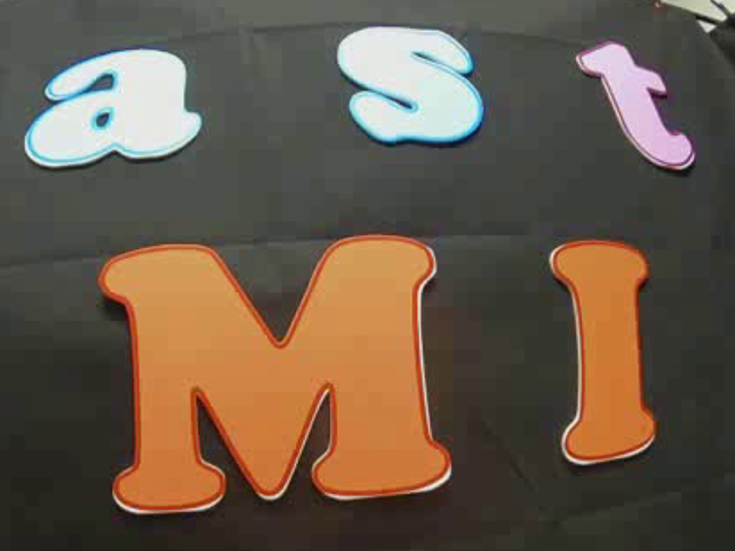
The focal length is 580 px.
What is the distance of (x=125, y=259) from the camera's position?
0.576 m

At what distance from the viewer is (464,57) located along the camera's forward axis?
0.771 m

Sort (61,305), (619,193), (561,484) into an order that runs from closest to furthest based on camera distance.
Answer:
1. (61,305)
2. (561,484)
3. (619,193)

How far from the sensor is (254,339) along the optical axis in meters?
0.583

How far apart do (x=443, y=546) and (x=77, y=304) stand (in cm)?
51.6

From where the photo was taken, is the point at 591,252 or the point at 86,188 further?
the point at 591,252

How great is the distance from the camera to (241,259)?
1.992 feet

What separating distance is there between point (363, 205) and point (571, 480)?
0.453m

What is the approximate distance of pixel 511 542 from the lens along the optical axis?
1.974ft

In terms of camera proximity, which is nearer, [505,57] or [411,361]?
[411,361]

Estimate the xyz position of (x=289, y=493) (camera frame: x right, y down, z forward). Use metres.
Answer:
(-0.077, 0.258, 0.552)

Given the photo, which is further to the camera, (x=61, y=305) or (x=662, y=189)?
(x=662, y=189)

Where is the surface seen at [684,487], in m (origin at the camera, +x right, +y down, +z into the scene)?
(0.475, 0.304, 0.681)

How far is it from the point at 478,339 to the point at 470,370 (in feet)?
0.138

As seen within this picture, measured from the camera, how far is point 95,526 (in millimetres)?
492

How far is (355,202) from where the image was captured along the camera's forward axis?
2.170 feet

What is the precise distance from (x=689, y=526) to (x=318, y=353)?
62.5 cm

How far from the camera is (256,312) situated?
1.942 feet

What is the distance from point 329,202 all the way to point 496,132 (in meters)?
0.267

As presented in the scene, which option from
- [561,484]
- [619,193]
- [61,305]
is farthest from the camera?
[619,193]

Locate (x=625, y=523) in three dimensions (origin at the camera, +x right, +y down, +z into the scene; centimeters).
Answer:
(36.3, 34.2, 64.0)

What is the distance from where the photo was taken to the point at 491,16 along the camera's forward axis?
2.677ft

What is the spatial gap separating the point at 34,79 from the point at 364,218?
47.8cm
